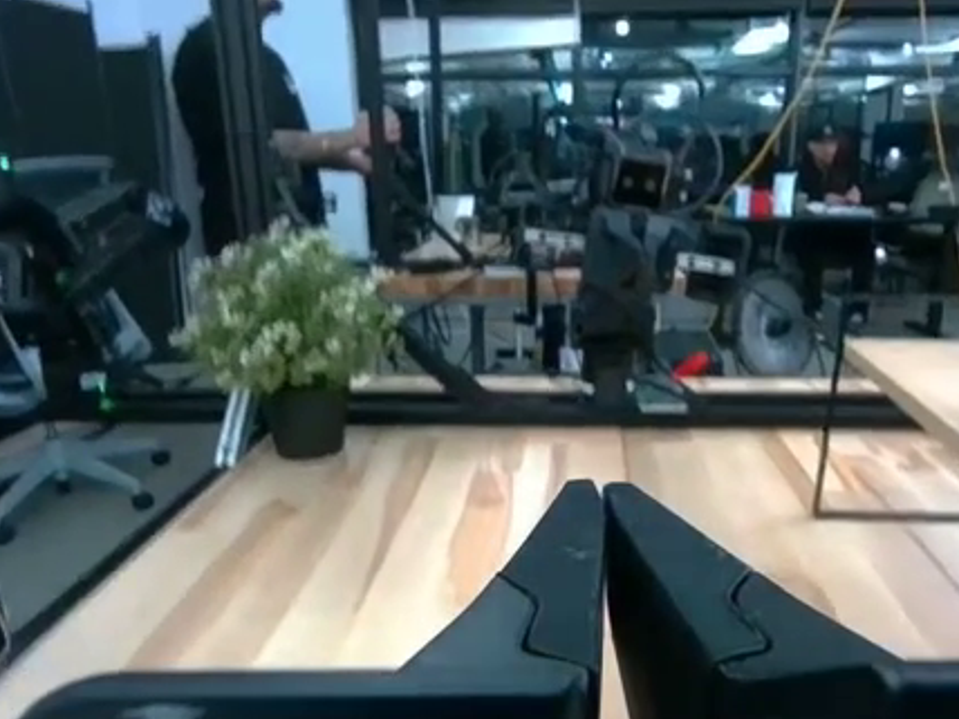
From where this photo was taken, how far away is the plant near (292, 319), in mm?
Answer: 619 mm
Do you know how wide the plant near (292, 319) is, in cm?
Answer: 16.2 cm
